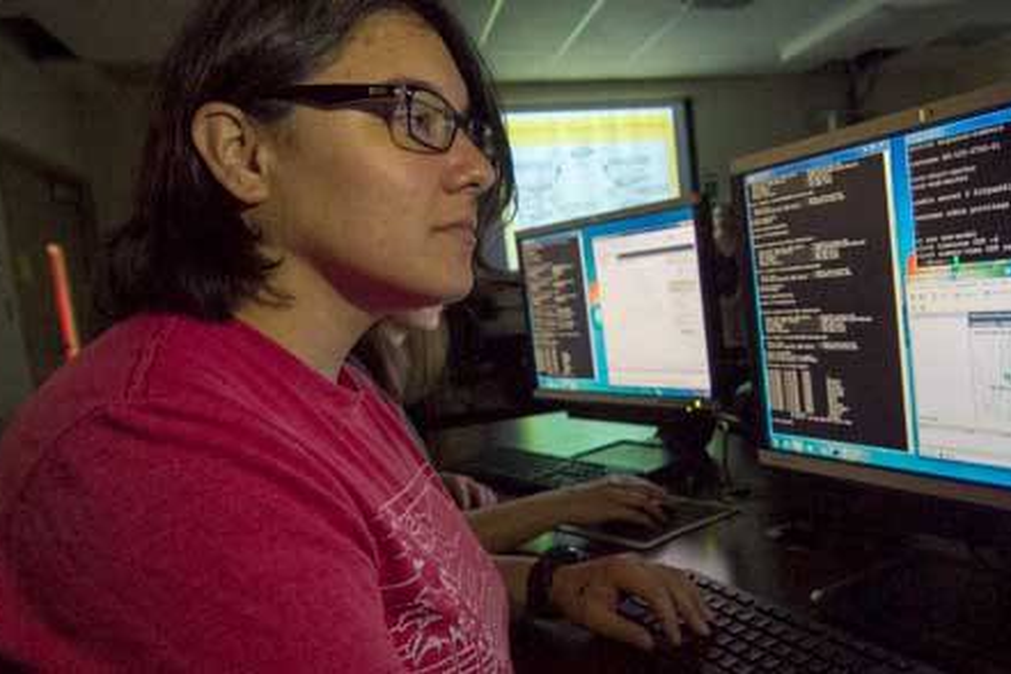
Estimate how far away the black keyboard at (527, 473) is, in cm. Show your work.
Edge pixels: (452, 467), (622, 472)
Real size ≈ 30.7 cm
Size in pixels = √((622 - 452)² + (472 - 467)²) = 170 px
Focal length ≈ 760 px
Distance = focal length × real size / size in pixels = 760 × 30.7 / 170 = 137.2 cm
